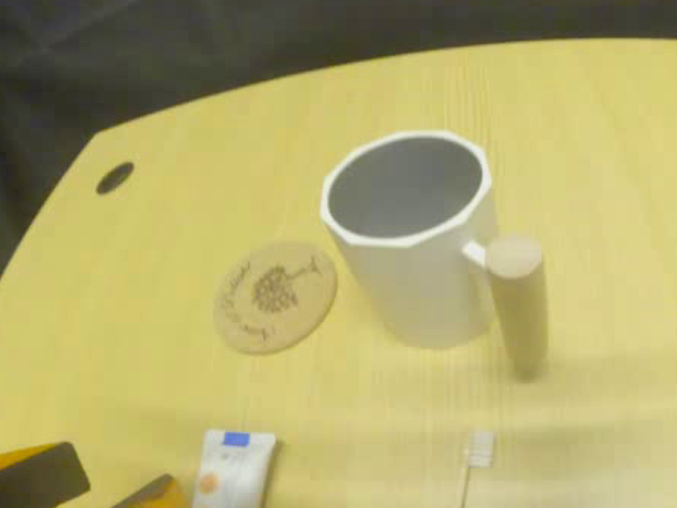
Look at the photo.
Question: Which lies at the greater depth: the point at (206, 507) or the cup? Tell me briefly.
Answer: It's the point at (206, 507).

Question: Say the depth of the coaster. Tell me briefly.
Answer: I'd say 32.1 centimeters.

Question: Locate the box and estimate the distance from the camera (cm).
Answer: I can't see the box here.

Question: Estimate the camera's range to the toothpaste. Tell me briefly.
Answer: The toothpaste sits about 23.0 centimeters away.

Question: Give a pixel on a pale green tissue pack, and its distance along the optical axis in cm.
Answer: I can't answer that: there isn't a pale green tissue pack in the photo.

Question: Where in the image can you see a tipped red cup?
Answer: I can't tell, because I don't see any tipped red cup.

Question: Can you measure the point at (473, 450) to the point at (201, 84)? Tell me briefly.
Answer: They're about 69.2 centimeters apart.

